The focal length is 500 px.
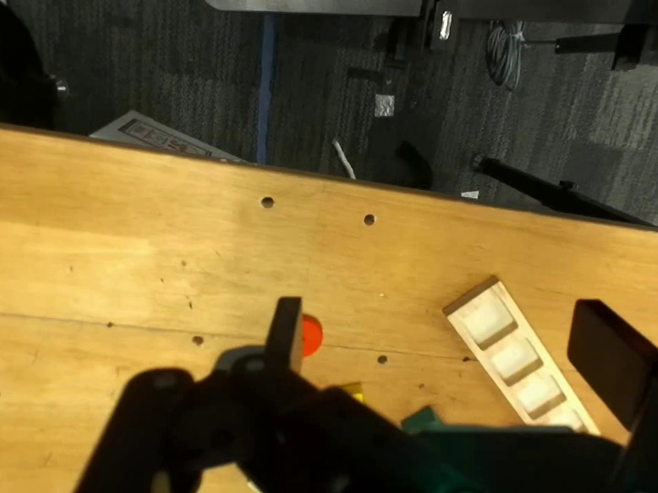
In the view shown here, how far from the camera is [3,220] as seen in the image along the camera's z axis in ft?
1.201

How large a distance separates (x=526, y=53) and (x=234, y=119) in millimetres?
736

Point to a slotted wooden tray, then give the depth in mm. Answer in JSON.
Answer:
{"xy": [545, 366], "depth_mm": 448}

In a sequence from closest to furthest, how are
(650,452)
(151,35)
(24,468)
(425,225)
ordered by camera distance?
(650,452)
(425,225)
(24,468)
(151,35)

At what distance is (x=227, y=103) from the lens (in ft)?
3.973

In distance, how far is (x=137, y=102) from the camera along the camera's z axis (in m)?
1.193

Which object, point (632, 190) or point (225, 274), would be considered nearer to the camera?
point (225, 274)

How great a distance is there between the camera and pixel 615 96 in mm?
1299

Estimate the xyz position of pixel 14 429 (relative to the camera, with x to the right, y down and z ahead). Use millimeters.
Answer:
(-264, 154, 430)

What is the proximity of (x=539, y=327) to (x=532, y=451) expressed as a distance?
0.384 m

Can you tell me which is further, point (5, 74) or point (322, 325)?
point (5, 74)

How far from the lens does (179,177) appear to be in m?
0.364

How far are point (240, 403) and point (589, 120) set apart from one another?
1450 millimetres

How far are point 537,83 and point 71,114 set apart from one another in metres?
1.137

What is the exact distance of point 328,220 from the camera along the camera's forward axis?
385 mm

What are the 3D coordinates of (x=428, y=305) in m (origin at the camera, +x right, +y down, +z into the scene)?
(0.084, 0.050, 0.421)

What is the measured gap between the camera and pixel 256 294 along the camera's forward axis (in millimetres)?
403

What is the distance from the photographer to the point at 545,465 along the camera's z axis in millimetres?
86
